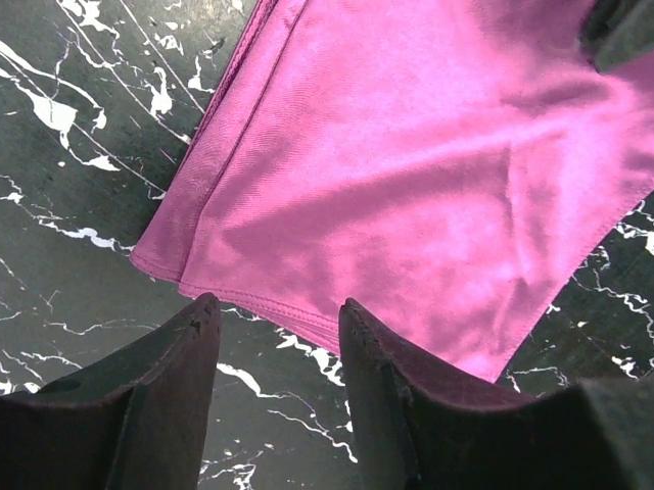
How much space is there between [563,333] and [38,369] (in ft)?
1.147

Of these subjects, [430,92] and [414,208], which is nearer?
[430,92]

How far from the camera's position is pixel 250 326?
0.261 m

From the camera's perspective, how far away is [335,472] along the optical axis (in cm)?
32.7

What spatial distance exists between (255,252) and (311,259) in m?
0.032

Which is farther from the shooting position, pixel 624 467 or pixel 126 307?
pixel 126 307

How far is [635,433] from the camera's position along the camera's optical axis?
0.033m

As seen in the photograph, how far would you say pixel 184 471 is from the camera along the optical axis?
0.098 m

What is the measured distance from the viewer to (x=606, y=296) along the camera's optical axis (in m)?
0.334

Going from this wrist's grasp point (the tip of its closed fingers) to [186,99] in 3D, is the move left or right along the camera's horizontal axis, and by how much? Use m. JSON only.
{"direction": "left", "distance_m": 0.050}

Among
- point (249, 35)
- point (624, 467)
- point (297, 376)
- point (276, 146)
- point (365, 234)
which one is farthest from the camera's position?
point (297, 376)

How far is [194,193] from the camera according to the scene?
0.222 meters

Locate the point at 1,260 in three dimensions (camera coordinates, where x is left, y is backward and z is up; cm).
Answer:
(16.4, -20.7, -0.8)

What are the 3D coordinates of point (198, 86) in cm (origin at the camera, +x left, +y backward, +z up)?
(6.1, -20.5, 7.5)

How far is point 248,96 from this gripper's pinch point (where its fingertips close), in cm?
11.2

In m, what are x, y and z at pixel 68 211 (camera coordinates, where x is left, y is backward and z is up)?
(0.128, -0.208, 0.017)

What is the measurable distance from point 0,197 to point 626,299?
405mm

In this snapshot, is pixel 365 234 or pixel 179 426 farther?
pixel 365 234

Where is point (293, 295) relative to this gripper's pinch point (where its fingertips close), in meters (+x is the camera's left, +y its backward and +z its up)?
(0.003, -0.112, -0.011)

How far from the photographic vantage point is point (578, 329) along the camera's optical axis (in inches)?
13.32

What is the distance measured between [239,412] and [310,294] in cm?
9.5

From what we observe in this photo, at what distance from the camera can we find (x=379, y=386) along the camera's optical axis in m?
0.088

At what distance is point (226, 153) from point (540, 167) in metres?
0.182

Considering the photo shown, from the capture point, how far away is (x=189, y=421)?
0.102m

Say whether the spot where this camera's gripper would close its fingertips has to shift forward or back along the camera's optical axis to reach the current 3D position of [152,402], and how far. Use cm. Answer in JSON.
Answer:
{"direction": "back", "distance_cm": 7.5}

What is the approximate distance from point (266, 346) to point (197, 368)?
16.3 cm

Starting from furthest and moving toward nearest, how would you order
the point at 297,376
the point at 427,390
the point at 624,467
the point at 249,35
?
the point at 297,376 → the point at 249,35 → the point at 427,390 → the point at 624,467
